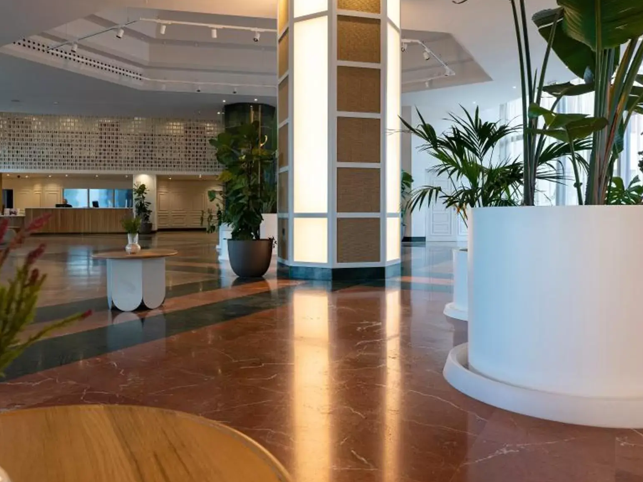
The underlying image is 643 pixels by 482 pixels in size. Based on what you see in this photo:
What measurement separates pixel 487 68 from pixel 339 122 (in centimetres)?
687

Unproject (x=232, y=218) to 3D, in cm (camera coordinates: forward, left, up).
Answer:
(784, 127, 33)

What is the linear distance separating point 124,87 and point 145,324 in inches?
410

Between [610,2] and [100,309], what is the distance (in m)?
4.53

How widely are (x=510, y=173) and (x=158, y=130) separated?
18.2 metres

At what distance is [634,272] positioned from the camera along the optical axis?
2.42m

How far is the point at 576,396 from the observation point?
8.04ft

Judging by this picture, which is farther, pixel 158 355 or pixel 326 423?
pixel 158 355

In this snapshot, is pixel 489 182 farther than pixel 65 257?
No

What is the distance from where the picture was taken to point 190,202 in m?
24.3

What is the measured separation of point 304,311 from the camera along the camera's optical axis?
501 centimetres

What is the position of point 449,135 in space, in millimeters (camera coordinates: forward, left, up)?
(3352, -754, 634)

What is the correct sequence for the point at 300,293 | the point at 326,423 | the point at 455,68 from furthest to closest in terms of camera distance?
the point at 455,68 → the point at 300,293 → the point at 326,423

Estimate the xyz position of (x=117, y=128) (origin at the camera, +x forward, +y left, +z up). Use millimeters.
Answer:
(19605, 7400, 4094)

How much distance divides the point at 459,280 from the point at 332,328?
125 cm

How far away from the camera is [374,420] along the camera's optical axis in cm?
244

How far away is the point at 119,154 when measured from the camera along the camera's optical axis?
64.5 feet

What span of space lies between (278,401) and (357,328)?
5.58 ft

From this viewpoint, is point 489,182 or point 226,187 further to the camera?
point 226,187

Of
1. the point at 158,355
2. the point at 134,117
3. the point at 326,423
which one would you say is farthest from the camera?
the point at 134,117

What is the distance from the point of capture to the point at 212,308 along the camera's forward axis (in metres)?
5.18

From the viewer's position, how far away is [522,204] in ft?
8.74

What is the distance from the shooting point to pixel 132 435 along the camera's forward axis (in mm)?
1032
